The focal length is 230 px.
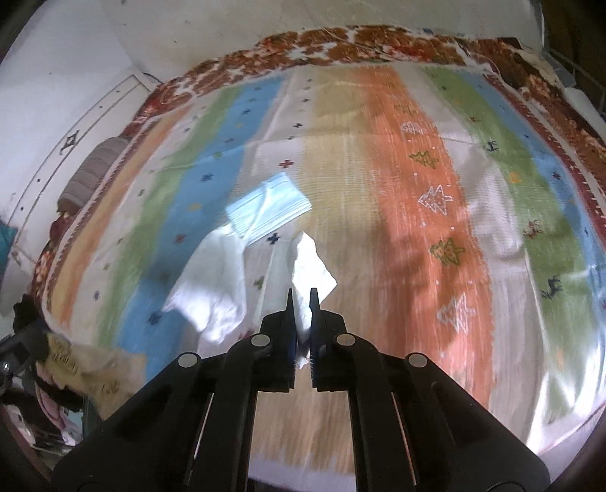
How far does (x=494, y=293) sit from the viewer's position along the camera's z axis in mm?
165

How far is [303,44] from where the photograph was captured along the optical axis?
2.270 ft

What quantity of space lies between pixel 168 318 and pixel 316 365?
24.1cm

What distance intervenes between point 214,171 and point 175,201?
0.086 meters

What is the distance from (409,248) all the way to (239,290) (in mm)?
178

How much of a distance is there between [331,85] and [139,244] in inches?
20.26

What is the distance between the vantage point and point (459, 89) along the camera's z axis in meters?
0.372

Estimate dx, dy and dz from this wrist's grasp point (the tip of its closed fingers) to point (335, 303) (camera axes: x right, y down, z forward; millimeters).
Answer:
(31, 21, 76)

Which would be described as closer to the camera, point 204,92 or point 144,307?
point 144,307

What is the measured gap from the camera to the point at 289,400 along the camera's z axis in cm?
16.1

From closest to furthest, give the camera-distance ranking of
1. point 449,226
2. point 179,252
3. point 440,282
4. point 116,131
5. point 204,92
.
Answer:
point 440,282 → point 449,226 → point 179,252 → point 204,92 → point 116,131

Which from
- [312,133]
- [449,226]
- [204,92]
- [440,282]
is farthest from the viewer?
[204,92]

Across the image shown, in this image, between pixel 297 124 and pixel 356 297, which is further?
pixel 297 124

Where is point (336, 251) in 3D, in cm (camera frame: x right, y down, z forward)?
(3.6, 1.2, 23.5)

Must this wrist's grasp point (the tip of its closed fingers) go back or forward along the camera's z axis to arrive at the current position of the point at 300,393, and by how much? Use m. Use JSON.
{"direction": "forward", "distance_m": 0.034}

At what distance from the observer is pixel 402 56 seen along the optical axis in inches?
20.63

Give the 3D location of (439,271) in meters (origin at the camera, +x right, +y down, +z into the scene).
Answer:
(0.134, 0.031, 0.195)

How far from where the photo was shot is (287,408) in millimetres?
157

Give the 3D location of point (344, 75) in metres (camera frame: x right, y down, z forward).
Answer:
(0.112, -0.417, 0.480)

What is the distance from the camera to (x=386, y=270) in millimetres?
210

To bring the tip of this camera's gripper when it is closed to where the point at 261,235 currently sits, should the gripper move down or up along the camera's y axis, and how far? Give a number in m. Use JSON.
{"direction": "up", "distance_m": 0.041}

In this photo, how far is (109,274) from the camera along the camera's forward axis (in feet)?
1.016

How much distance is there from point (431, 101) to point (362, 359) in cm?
49.7

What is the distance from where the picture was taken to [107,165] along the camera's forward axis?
62.9cm

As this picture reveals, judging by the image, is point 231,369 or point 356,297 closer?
point 231,369

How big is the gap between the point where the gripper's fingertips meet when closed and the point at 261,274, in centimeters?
11.9

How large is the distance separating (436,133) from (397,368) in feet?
1.162
